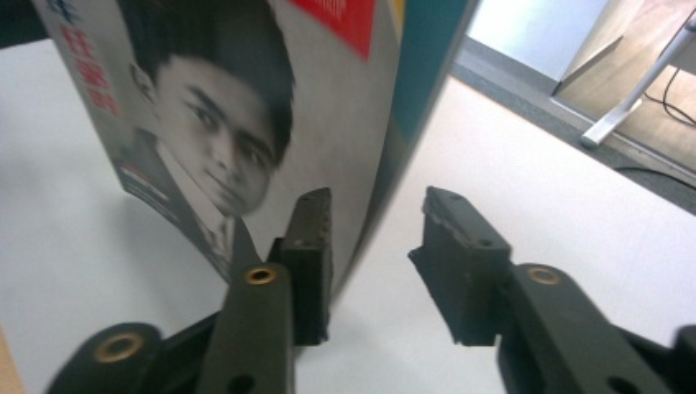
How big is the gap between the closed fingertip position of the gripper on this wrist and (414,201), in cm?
23.0

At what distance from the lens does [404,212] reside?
12.82 inches

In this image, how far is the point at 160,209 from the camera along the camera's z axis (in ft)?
0.960

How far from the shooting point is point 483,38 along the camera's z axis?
1.739 m

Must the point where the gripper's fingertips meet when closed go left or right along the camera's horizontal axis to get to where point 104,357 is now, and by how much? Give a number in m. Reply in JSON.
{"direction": "left", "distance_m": 0.046}

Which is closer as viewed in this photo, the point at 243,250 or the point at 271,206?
the point at 271,206

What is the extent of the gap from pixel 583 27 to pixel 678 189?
2.377 ft

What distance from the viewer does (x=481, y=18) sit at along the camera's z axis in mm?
1698

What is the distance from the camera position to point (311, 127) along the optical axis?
13.3cm

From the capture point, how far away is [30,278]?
257 millimetres

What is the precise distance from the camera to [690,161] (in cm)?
143.5

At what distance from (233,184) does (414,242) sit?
17.1 cm

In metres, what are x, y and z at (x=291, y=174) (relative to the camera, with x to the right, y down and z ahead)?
(-0.024, -0.010, 0.155)

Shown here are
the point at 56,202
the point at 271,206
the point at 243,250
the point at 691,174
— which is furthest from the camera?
the point at 691,174

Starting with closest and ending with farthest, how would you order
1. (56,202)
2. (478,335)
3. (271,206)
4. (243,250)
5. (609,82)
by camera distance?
(478,335) → (271,206) → (243,250) → (56,202) → (609,82)

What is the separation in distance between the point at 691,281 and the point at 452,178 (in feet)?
0.713

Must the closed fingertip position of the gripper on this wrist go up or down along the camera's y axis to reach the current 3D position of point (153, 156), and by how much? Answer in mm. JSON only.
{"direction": "up", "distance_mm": 36}

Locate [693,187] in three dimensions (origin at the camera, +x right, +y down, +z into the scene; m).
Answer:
(1.311, -0.038, 1.338)

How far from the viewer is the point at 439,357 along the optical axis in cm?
24.7

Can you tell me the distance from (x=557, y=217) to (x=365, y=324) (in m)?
0.216

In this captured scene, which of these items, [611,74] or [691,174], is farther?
[611,74]

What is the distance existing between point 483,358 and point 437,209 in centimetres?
20.3

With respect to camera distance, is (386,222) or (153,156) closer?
(153,156)

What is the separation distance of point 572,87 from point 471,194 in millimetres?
1742

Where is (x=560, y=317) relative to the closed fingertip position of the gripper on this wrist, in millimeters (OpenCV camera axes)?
(26, 12, -54)

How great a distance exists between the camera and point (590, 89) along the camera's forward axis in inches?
67.20

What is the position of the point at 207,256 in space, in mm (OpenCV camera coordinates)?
(-108, 46, 277)
